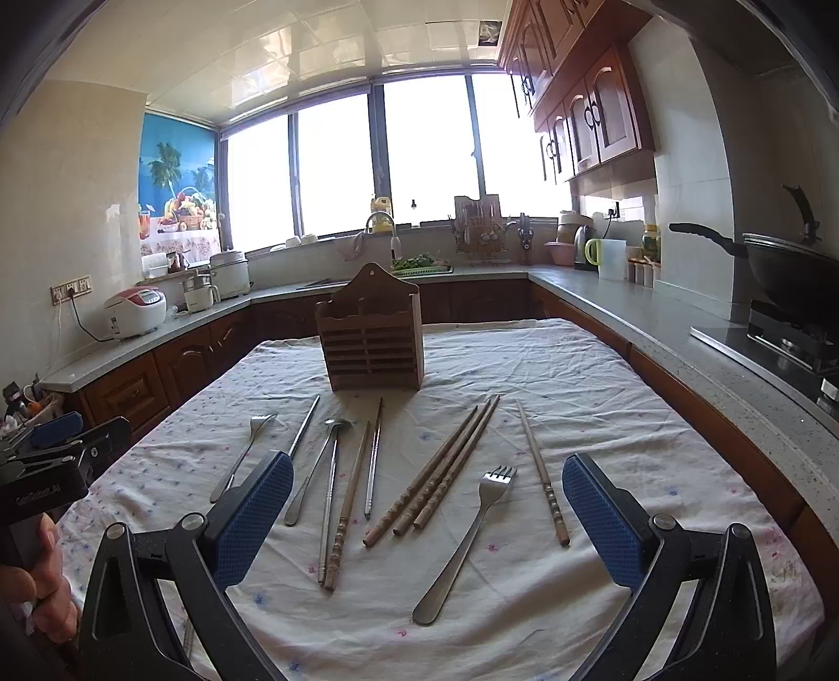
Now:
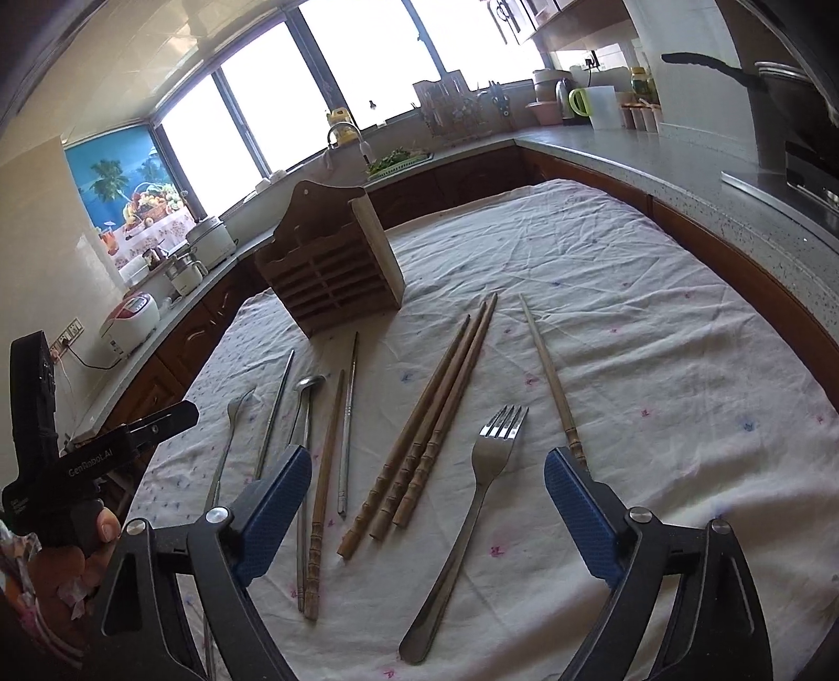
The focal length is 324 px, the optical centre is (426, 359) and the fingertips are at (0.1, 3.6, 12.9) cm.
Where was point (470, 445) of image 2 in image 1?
[475, 484]
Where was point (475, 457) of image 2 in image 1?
[482, 489]
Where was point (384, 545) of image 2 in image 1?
[404, 539]
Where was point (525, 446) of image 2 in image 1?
[514, 489]
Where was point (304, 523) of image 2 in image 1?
[330, 520]
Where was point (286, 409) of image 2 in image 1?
[312, 437]
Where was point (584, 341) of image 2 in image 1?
[560, 435]
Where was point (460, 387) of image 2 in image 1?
[468, 449]
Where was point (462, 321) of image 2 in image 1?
[471, 409]
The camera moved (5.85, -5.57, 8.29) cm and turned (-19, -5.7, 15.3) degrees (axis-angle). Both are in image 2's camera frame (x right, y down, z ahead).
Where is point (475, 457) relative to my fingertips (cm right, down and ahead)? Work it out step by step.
Match in image 1: (482, 489)
Lens distortion: small
Corrected for the turn = (482, 489) rotated by (19, 5.7, -15.3) degrees = (528, 356)
Parallax in y = 356 - 457 = -101 px
Pixels from centre = 356 - 359 = -3 px
Depth = (focal length × move down - pixels from centre × move ahead) / parallax = (324 × (-5.57) - (-3) × 8.29) / (-101) = (-1804.68 - (-24.87)) / (-101) = -1779.81 / (-101) = 17.6 cm
Right of the camera ≈ 2.8 cm
Down from the camera ≈ 5.5 cm
Offset = (right, down, depth) - fingertips = (2.8, 5.5, 17.6) - (0.1, 3.6, 12.9) = (2.7, 1.9, 4.7) cm
Between the fingers? no
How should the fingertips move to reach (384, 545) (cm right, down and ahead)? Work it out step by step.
Match in image 1: (404, 539)
Lens distortion: large, but it mostly cancels out here
Corrected for the turn = (404, 539) rotated by (19, 5.7, -15.3) degrees = (467, 413)
Parallax in y = 413 - 545 = -132 px
Pixels from centre = 413 - 359 = 54 px
Depth = (focal length × move down - pixels from centre × move ahead) / parallax = (324 × (-5.57) - 54 × 8.29) / (-132) = (-1804.68 - 447.66) / (-132) = -2252.34 / (-132) = 17.1 cm
Right of the camera ≈ -2.5 cm
Down from the camera ≈ 11.2 cm
Offset = (right, down, depth) - fingertips = (-2.5, 11.2, 17.1) - (0.1, 3.6, 12.9) = (-2.6, 7.6, 4.2) cm
Between the fingers? no
